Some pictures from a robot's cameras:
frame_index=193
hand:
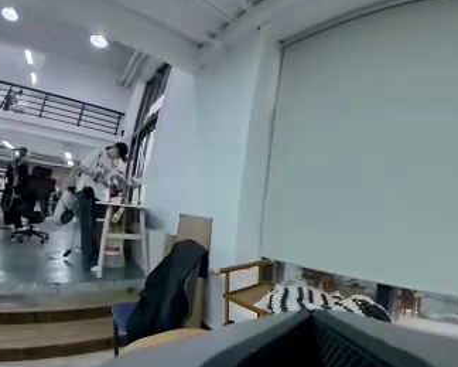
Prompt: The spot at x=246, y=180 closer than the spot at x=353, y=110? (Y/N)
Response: N

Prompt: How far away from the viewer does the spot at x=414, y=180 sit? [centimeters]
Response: 75.1 cm

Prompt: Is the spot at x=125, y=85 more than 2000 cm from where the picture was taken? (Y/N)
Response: N

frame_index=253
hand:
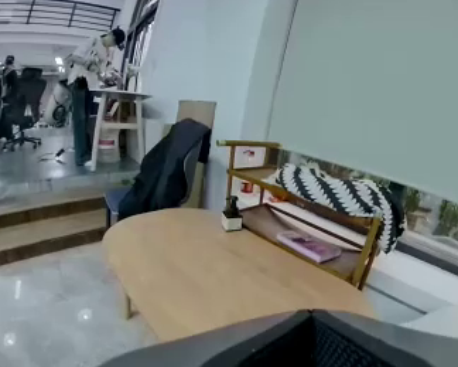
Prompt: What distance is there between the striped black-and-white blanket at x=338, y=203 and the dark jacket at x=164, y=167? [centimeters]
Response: 89.4 cm

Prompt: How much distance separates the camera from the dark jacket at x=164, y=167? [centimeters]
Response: 116.3 cm

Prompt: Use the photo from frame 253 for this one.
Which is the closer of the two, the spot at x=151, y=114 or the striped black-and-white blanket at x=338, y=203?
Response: The striped black-and-white blanket at x=338, y=203

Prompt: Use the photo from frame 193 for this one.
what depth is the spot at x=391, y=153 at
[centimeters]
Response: 87.3 cm

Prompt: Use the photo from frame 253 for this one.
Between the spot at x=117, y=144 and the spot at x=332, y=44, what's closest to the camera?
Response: The spot at x=332, y=44

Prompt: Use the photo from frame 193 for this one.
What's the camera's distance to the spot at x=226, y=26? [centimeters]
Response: 210.2 cm

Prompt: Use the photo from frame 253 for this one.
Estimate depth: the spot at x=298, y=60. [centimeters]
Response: 120.7 cm

